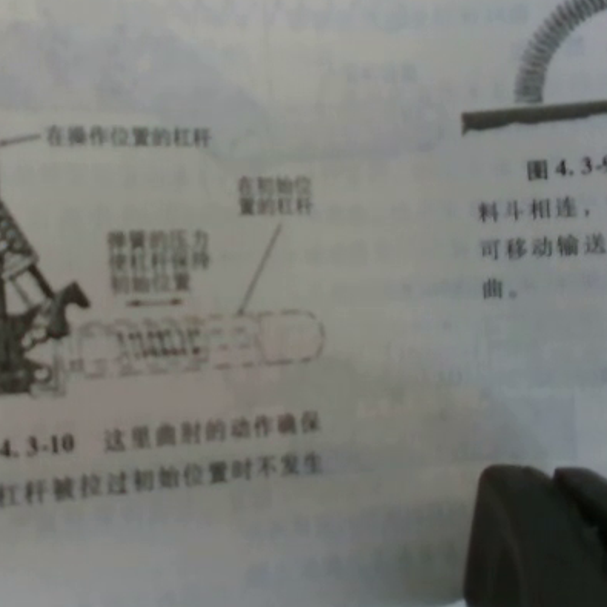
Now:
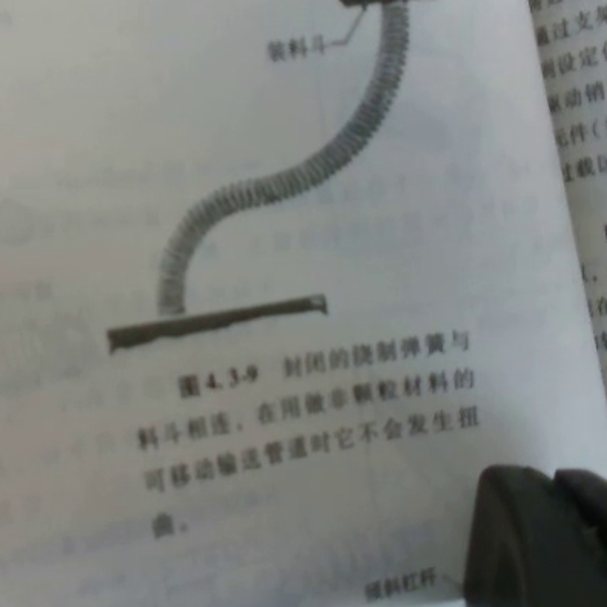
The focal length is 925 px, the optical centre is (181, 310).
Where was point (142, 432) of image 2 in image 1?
[483, 205]
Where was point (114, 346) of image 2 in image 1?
[467, 127]
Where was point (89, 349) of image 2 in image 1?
[444, 128]
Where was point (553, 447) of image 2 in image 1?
out of view
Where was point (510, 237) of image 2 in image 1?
out of view
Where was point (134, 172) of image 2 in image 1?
out of view
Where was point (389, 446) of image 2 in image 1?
out of view
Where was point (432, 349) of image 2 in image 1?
out of view
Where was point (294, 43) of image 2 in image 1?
out of view
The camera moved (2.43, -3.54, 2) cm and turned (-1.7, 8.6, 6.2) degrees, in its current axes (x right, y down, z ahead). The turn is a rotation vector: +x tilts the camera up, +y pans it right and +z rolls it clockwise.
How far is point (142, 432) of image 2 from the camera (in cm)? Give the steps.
In image 1: (483, 205)
Lens distortion: small
With the camera's turn undone = (483, 205) rotated by (1.7, -8.6, -6.2) degrees = (323, 158)
Shift in y = 158 - 432 = -274 px
Pixels from centre = 158 - 310 = -152 px
Depth = (focal length * move down - pixels from centre * move ahead) / shift = (925 * (-3.54) - (-152) * 2) / (-274) = (-3274.5 - (-304)) / (-274) = -2970.5 / (-274) = 10.8 cm
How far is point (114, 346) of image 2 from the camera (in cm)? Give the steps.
In image 1: (467, 127)
Lens distortion: small
With the camera's turn undone = (467, 127) rotated by (1.7, -8.6, -6.2) degrees = (300, 83)
Shift in y = 83 - 346 = -263 px
Pixels from centre = 83 - 310 = -227 px
Depth = (focal length * move down - pixels from centre * move ahead) / shift = (925 * (-3.54) - (-227) * 2) / (-263) = (-3274.5 - (-454)) / (-263) = -2820.5 / (-263) = 10.7 cm
